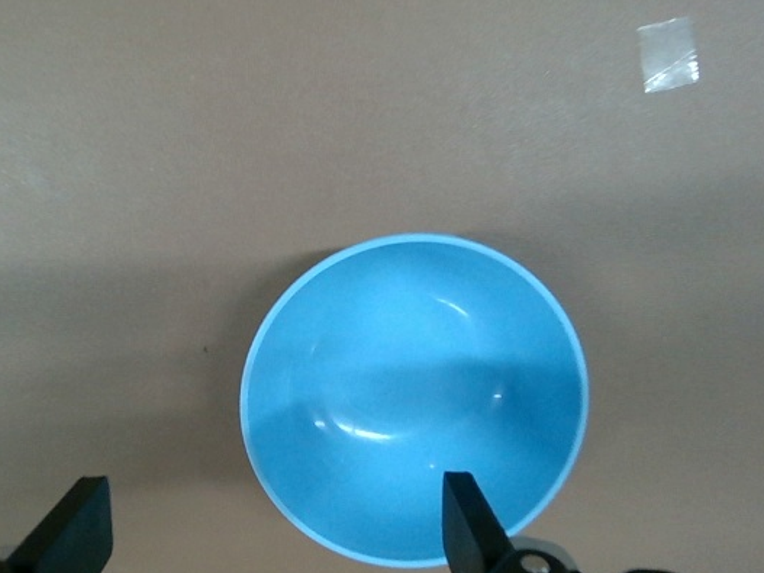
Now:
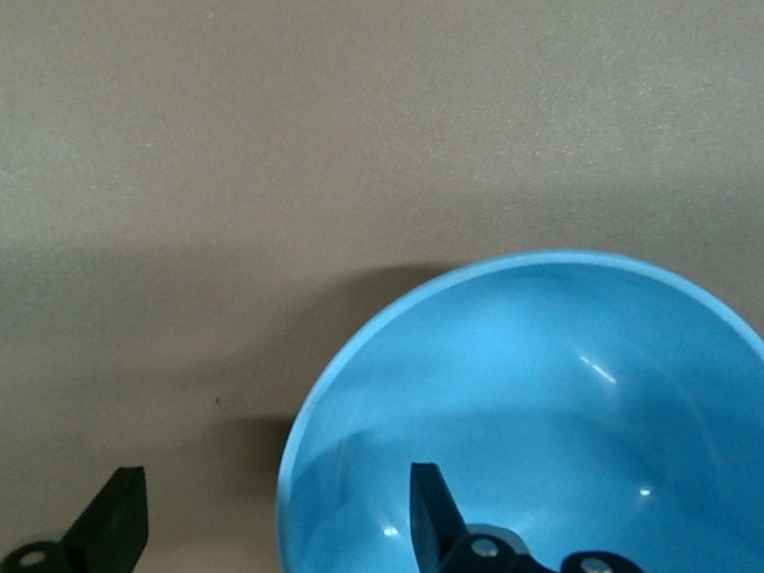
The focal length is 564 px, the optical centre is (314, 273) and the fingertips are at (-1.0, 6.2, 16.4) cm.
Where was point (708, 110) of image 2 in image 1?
[545, 134]
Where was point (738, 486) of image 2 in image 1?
[549, 406]
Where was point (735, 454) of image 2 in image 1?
[547, 383]
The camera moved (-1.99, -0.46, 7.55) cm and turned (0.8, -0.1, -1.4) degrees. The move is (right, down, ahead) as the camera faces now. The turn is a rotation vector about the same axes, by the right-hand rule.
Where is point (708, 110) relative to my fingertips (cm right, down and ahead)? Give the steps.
Same point in image 1: (545, 134)
Lens distortion: small
Without the rotation = (545, 134) rotated by (-0.8, 0.1, 1.4) degrees = (549, 148)
Disparity in x = 549 - 708 = -159 px
Pixels from centre = 549 - 314 = 235 px
Depth = (focal length · move right - pixels from centre · move ahead) / disparity = (564 · (-1.99) - 235 · 7.55) / (-159) = (-1122.36 - 1774.25) / (-159) = -2896.61 / (-159) = 18.2 cm
Right of the camera ≈ 12.9 cm
Down from the camera ≈ -5.3 cm
From the fingertips = (right, down, depth) - fingertips = (12.9, -5.3, 18.2) - (-1.0, 6.2, 16.4) = (13.9, -11.5, 1.8) cm
Would closing now pinch that exact spot? no
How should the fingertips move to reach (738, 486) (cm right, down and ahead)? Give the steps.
Same point in image 1: (549, 406)
Lens distortion: small
Without the rotation = (549, 406) rotated by (-0.8, 0.1, 1.4) degrees = (548, 420)
Disparity in x = 548 - 738 = -190 px
Pixels from centre = 548 - 314 = 234 px
Depth = (focal length · move right - pixels from centre · move ahead) / disparity = (564 · (-1.99) - 234 · 7.55) / (-190) = (-1122.36 - 1766.7) / (-190) = -2889.06 / (-190) = 15.2 cm
Right of the camera ≈ 11.6 cm
Down from the camera ≈ 5.8 cm
From the fingertips = (right, down, depth) - fingertips = (11.6, 5.8, 15.2) - (-1.0, 6.2, 16.4) = (12.6, -0.4, -1.2) cm
Would closing now pinch that exact spot? no
